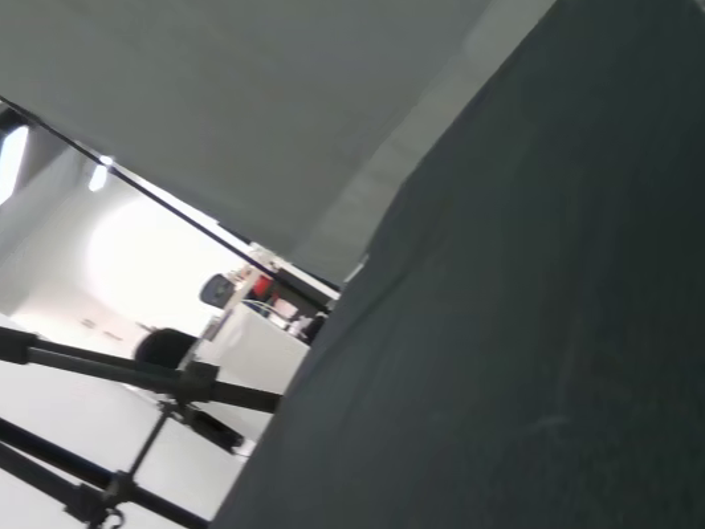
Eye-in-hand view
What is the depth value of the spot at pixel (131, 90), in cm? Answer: The spot at pixel (131, 90) sits about 193.0cm away.
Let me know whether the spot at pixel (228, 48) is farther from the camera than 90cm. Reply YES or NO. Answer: YES.
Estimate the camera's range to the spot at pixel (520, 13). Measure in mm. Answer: It's 1533mm away.
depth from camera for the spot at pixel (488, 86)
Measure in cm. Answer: That's 80.6cm.
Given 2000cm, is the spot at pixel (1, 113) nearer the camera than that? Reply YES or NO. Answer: YES.
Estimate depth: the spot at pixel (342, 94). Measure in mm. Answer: The depth is 1804mm.
